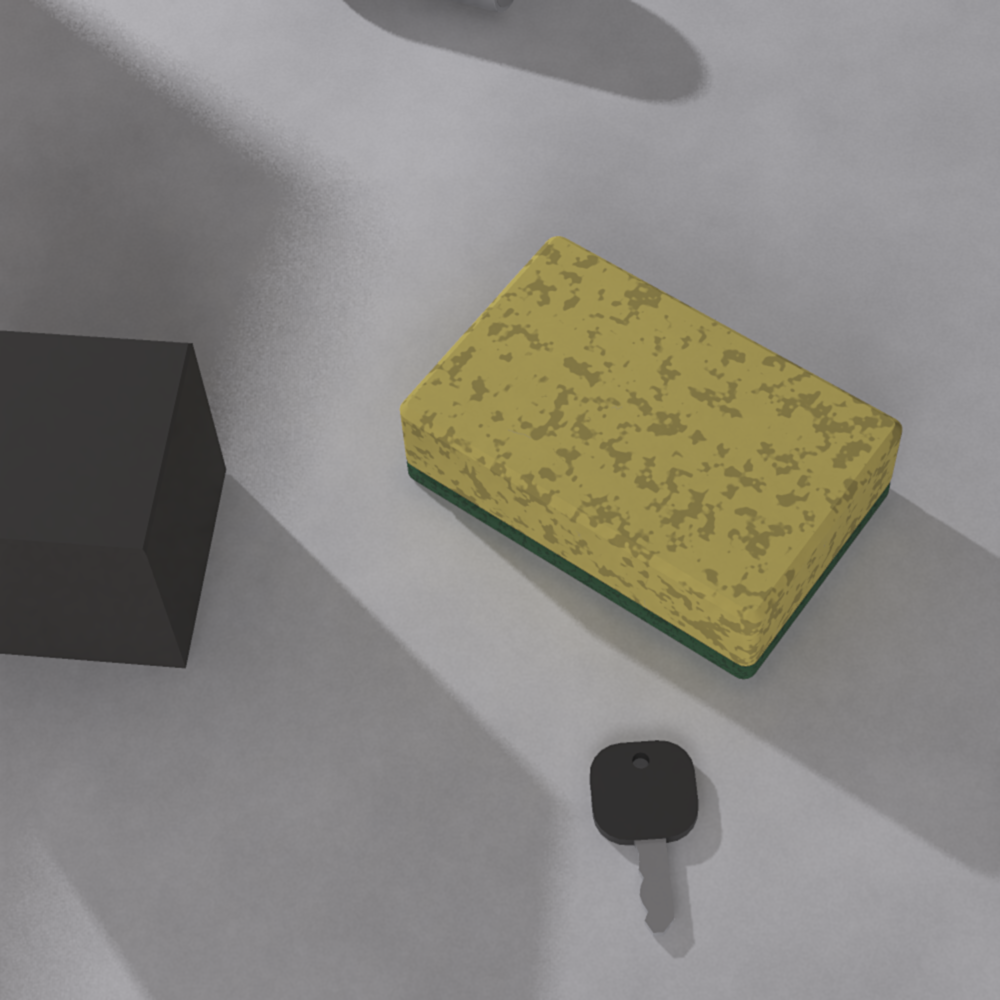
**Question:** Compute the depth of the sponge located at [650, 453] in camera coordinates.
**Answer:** About 0.506 m

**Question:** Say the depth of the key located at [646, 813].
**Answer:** About 0.488 m

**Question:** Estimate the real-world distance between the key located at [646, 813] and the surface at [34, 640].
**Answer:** About 0.150 m

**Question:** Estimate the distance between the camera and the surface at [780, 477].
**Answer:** About 0.501 m

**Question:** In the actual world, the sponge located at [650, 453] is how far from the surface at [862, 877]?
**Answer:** About 0.109 m

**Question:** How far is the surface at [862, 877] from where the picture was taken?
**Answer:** About 0.482 m

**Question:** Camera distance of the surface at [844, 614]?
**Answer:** About 0.517 m

